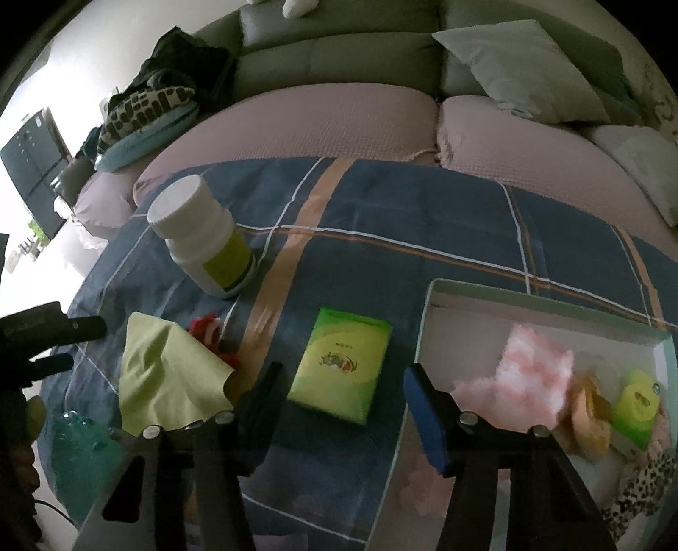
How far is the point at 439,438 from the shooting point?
0.070 m

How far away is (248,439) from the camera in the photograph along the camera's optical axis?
0.228 feet

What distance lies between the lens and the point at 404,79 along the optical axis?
0.576 m

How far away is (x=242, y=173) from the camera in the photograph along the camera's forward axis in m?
0.321

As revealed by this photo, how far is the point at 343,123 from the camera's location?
15.52 inches

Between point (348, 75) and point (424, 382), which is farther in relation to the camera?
point (348, 75)

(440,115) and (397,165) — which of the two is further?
(440,115)

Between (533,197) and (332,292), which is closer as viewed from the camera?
(332,292)

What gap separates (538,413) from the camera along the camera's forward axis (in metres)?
0.090

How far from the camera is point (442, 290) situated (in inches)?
6.41

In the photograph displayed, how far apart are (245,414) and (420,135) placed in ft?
1.613

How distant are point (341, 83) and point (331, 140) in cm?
45.8

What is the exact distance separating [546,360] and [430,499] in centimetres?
10.1

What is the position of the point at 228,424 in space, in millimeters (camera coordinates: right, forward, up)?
(-37, 72, -41)

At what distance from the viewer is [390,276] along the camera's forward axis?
0.197 metres

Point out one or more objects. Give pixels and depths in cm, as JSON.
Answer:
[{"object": "green tissue pack", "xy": [339, 369], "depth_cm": 14.6}, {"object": "white box", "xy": [547, 305], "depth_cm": 14.9}, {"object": "sofa", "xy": [339, 110], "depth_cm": 43.3}, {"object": "cloth", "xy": [165, 373], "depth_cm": 17.6}]

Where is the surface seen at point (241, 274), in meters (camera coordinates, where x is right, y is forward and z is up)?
(-0.085, 0.205, 0.020)

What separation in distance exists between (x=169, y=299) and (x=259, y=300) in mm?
106
